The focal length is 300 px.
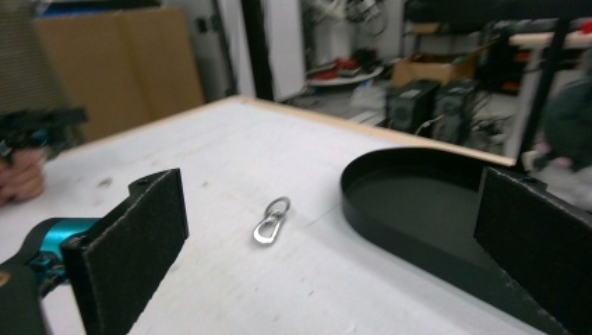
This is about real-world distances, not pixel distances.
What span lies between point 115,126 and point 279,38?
1.341 m

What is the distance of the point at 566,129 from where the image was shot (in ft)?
0.721

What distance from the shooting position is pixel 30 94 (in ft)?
8.360

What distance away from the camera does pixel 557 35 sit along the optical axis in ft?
0.739

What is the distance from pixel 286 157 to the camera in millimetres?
445

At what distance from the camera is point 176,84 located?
193.2cm

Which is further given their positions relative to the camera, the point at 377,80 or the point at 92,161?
the point at 377,80

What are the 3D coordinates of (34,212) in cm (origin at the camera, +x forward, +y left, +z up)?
(38.4, 33.4, -5.9)

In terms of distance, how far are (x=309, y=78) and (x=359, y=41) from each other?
0.862 metres

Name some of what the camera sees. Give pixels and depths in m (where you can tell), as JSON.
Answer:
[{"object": "clip", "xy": [271, 221], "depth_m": 0.311}, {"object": "tray", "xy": [363, 210]}]

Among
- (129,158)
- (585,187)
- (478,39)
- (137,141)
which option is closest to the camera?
(585,187)

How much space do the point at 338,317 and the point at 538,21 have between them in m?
1.562

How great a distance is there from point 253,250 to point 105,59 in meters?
1.835

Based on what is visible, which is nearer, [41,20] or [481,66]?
[41,20]

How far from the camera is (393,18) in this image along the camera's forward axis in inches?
117.36

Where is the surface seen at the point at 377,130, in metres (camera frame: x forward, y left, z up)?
(0.543, -0.146, 0.065)

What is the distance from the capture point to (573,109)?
8.43 inches

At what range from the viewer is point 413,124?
1.594 m
